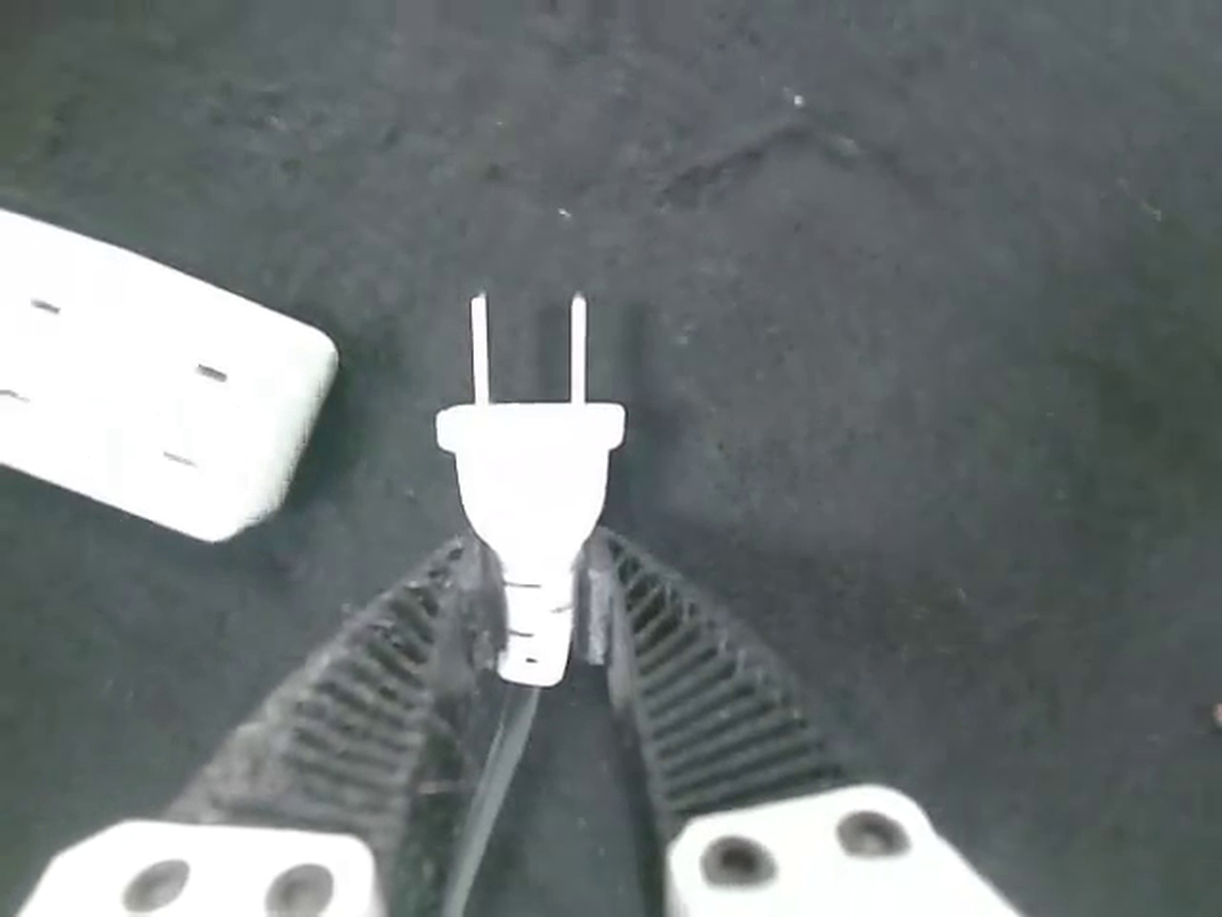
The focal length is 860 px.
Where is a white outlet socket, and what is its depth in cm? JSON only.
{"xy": [163, 396], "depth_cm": 10.9}
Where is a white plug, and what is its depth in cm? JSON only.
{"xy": [531, 459], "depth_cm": 11.3}
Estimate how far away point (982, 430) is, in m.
0.133
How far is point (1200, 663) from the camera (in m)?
0.139
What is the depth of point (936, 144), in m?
0.127
